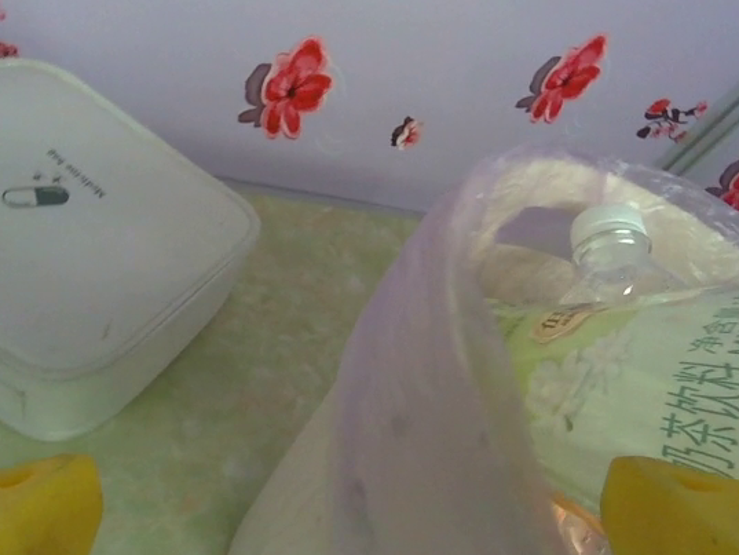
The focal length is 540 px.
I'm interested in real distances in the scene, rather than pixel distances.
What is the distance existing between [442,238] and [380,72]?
0.452 m

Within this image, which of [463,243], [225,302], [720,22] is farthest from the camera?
[720,22]

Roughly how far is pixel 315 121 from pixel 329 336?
0.243m

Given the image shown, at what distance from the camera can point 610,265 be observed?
248 millimetres

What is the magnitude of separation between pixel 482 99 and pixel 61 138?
0.452 metres

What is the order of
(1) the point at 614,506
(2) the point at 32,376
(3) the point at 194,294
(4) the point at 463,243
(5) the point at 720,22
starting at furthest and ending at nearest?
1. (5) the point at 720,22
2. (3) the point at 194,294
3. (2) the point at 32,376
4. (4) the point at 463,243
5. (1) the point at 614,506

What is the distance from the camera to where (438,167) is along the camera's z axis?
2.319 ft

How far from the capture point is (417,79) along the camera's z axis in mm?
593

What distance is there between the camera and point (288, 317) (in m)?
0.509

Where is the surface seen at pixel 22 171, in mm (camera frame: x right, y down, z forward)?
(-240, -73, 361)

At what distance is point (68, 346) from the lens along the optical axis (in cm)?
30.0

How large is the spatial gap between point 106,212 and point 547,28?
1.607 feet

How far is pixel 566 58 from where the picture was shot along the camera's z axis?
2.075ft

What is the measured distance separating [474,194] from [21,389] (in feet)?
0.908

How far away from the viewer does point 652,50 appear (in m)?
0.660

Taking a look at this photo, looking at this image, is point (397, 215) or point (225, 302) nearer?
point (225, 302)

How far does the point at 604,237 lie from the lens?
250mm

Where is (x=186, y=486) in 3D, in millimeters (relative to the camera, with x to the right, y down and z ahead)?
(-128, 146, 370)

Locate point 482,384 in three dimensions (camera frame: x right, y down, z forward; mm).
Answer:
(28, 27, 135)

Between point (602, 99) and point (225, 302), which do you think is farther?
point (602, 99)

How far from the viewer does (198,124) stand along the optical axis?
1.817 ft

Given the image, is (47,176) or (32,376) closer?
(32,376)

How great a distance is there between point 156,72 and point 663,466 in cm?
52.9
